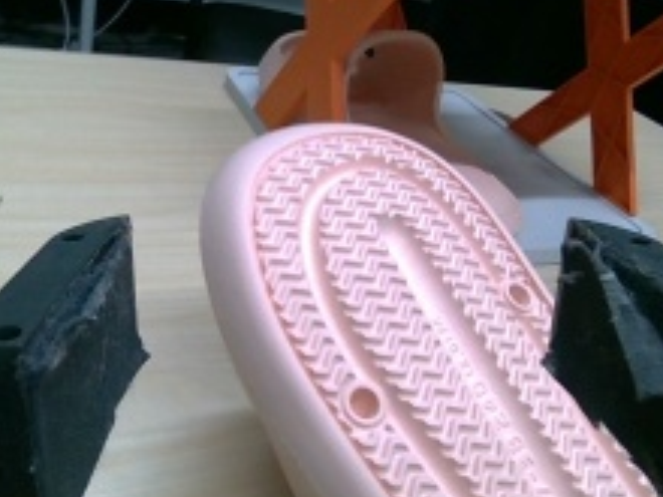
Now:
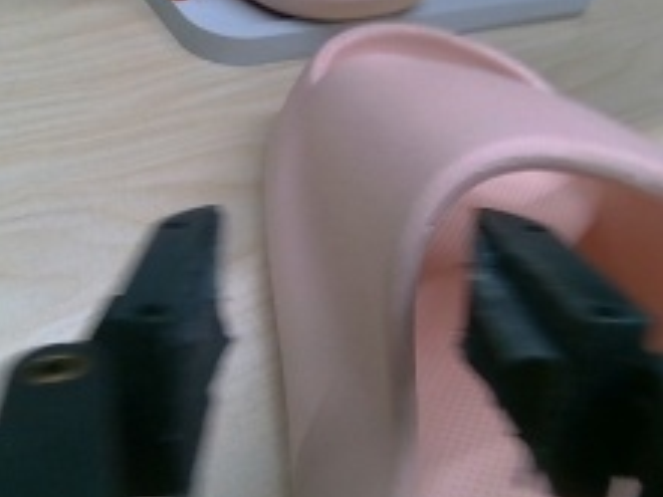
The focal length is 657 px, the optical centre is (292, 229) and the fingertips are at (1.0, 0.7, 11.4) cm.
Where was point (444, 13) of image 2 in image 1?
[528, 250]
